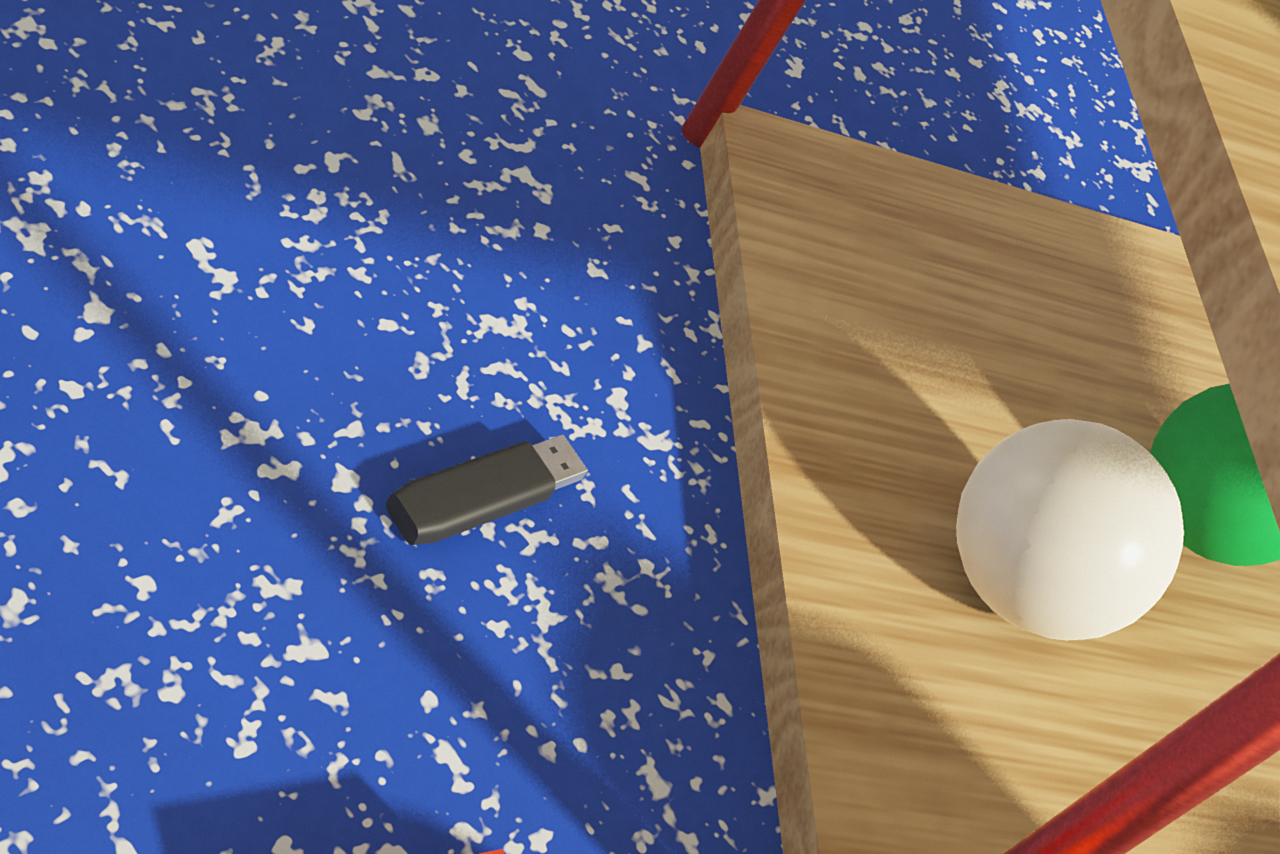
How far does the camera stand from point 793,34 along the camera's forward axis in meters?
0.619

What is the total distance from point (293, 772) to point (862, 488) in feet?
0.577

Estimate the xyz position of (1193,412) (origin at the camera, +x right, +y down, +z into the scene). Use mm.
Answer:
(155, -4, 496)

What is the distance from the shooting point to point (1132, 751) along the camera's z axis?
0.460 meters

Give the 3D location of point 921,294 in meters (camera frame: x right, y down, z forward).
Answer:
(0.085, -0.040, 0.536)

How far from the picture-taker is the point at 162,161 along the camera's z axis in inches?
18.21

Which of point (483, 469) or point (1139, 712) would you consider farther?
point (1139, 712)

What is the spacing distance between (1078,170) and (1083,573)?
254mm

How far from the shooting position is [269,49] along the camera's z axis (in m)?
0.504

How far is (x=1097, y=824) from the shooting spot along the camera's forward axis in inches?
11.99

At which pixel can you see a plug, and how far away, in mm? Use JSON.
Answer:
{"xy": [483, 489], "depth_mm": 431}

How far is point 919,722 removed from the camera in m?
0.436

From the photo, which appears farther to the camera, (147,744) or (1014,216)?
(1014,216)

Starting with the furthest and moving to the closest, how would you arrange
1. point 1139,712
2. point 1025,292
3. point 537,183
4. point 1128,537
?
1. point 1025,292
2. point 537,183
3. point 1139,712
4. point 1128,537

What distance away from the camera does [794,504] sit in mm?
462

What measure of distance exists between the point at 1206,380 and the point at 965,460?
118 millimetres

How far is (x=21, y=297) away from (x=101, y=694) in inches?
4.15

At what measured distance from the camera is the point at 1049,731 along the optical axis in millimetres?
452
